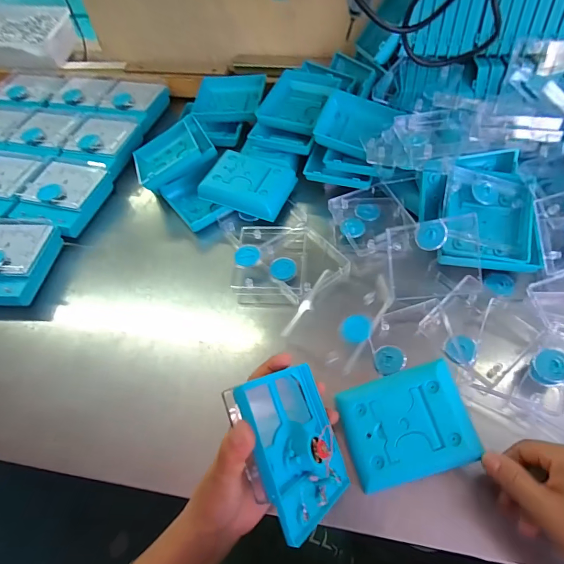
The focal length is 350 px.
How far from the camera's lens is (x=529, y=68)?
45.4 centimetres

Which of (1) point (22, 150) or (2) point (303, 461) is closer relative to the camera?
(2) point (303, 461)

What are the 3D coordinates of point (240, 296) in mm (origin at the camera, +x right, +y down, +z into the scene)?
(-48, 22, 447)

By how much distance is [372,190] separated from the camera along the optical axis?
49.5cm

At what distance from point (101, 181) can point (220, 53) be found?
1.120 ft

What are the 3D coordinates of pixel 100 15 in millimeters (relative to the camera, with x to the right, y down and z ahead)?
(-325, -482, 740)

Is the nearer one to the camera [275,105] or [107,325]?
[107,325]

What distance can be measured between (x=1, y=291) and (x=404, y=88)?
577 mm

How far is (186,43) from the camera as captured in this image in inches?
28.82

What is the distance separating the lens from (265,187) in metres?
0.496

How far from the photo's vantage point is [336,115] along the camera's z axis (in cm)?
51.5

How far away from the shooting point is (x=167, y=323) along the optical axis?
431 millimetres

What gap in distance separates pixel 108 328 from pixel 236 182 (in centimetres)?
24.5

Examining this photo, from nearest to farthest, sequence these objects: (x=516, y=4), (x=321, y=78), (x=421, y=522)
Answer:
(x=421, y=522) → (x=516, y=4) → (x=321, y=78)

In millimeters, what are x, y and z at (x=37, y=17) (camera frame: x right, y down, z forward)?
(-447, -481, 758)

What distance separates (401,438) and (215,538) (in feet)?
0.559

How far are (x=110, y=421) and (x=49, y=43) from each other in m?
0.712

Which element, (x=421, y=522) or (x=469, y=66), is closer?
(x=421, y=522)

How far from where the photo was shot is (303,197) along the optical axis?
0.554 metres

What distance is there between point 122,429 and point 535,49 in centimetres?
68.6

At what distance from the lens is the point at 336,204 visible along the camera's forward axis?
49.3 cm

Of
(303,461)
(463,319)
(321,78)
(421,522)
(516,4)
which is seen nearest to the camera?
(303,461)

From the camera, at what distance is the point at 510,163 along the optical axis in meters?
0.420
